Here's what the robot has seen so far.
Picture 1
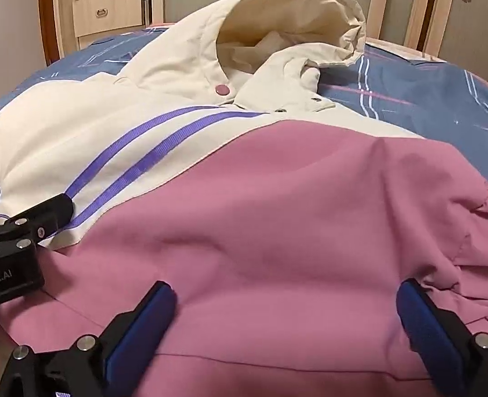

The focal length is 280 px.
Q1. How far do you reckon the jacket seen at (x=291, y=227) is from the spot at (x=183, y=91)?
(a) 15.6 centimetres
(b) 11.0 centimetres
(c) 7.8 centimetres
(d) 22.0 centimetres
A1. d

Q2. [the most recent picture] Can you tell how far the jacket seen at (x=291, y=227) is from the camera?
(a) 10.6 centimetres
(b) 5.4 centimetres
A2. a

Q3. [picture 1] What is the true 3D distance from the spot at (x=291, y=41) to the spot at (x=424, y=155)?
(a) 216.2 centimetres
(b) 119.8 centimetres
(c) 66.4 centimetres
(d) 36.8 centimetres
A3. d

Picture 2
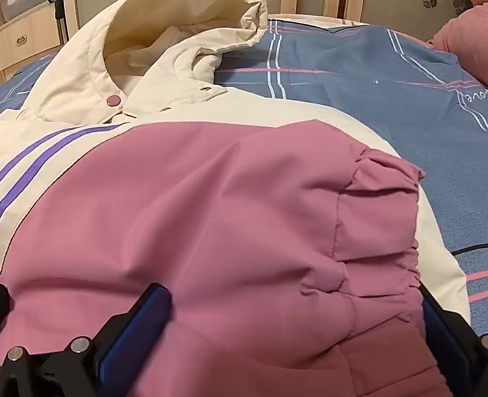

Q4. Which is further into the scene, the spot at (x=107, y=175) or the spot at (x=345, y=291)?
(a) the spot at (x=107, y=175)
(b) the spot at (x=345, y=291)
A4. a

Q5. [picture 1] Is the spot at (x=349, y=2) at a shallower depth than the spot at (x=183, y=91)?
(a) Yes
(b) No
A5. b

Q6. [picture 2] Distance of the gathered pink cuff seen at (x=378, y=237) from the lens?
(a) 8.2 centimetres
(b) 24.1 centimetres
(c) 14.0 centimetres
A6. a

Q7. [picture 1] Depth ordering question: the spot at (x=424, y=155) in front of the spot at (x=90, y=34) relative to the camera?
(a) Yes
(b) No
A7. a

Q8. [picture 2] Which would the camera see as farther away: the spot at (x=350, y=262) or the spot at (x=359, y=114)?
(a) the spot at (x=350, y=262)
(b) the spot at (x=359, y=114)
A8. b

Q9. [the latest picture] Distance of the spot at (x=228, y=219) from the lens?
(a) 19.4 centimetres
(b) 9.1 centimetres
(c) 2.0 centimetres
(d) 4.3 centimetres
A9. b

